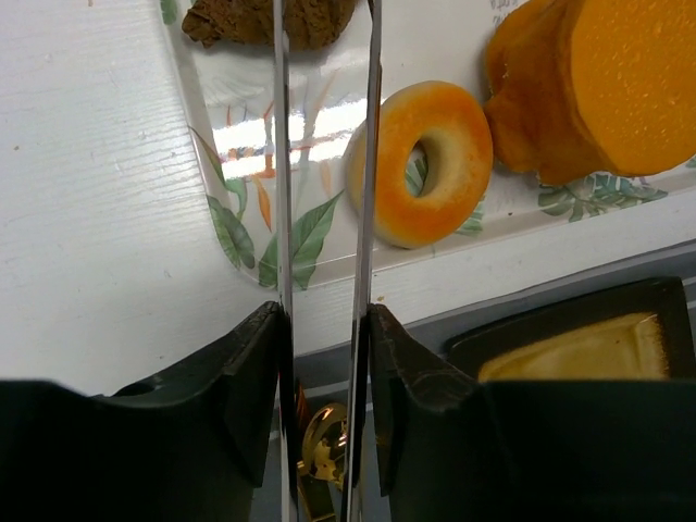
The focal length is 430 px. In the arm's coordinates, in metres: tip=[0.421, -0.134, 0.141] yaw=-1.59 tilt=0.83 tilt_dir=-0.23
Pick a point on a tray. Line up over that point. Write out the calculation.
Tray: at (233, 121)
Going straight down, the gripper lands at: (288, 277)
Error right in the picture ≈ -0.032 m
Error up in the picture ≈ 0.093 m
Picture right, in the arm's axes = (cos(yaw), sin(yaw)) = (cos(-1.59), sin(-1.59)) = (-0.019, -1.000)
Picture up, in the arm's axes = (-sin(yaw), cos(yaw)) = (1.000, -0.019)
Move = error right × picture right + error up × picture up = -0.032 × (-0.019, -1.000) + 0.093 × (1.000, -0.019) = (0.094, 0.030) m
Target = tip + move = (0.421, -0.134) + (0.094, 0.030) = (0.515, -0.104) m
Length of the move = √(0.094² + 0.030²) = 0.099 m
Lined up before moving (within 0.02 m)? 0.099 ≥ 0.02, so no
